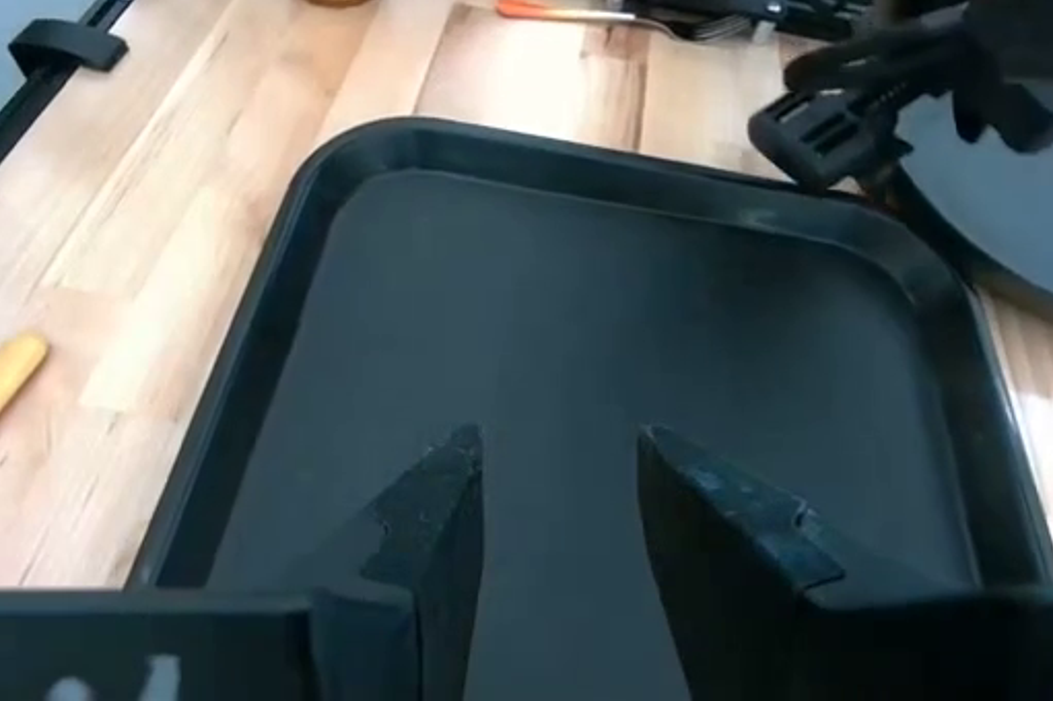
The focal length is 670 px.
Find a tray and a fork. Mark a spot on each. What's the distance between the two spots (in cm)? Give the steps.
Tray: pixel (555, 291), depth ≈ 33.9 cm
Fork: pixel (514, 9), depth ≈ 46.4 cm
Offset across the image ≈ 20.6 cm
Depth offset = 46.4 - 33.9 = 12.5 cm
Straight-line distance = sqrt(offset across the image^2 + depth offset^2) = sqrt(20.6^2 + 12.5^2) = 24.1 cm
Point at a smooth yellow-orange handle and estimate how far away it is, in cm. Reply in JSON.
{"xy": [1, 380], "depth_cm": 28.2}
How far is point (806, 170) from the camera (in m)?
0.318
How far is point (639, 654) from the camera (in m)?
0.252
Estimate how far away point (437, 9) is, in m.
0.459
